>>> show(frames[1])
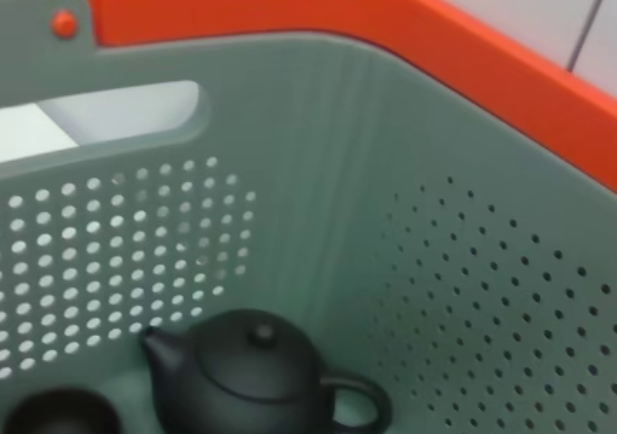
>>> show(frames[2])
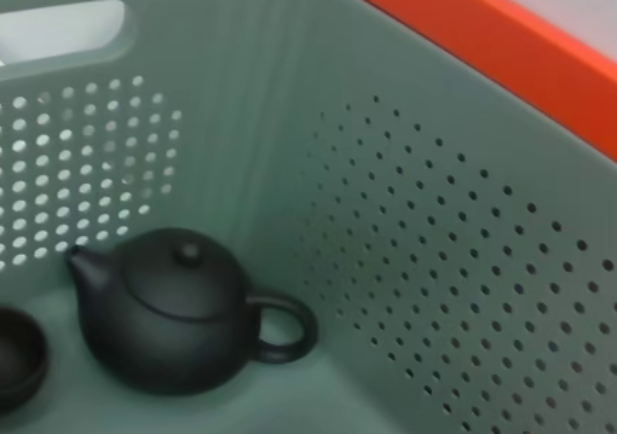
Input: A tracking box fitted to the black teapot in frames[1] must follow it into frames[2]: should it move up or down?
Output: Up.
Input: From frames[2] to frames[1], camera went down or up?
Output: Up.
